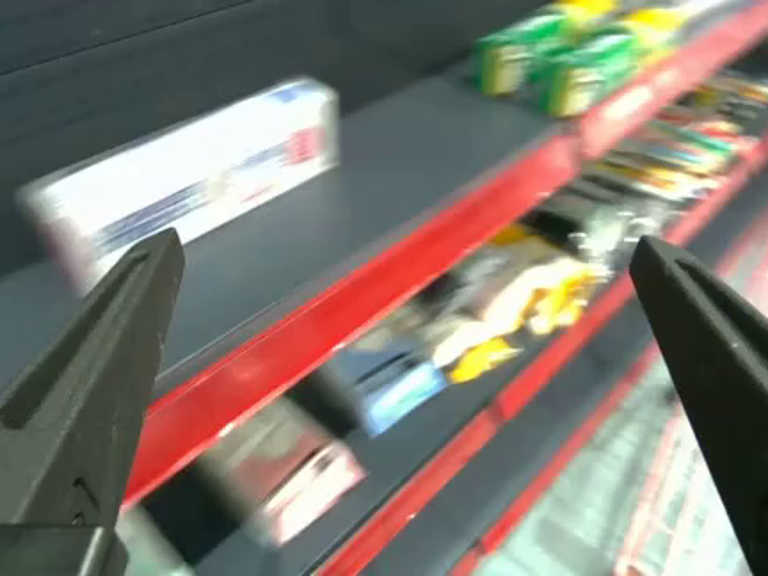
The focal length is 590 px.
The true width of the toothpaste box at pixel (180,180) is 6.8 cm.
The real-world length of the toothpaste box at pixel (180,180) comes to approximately 20.5 cm.
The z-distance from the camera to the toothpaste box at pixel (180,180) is 35.8 cm.
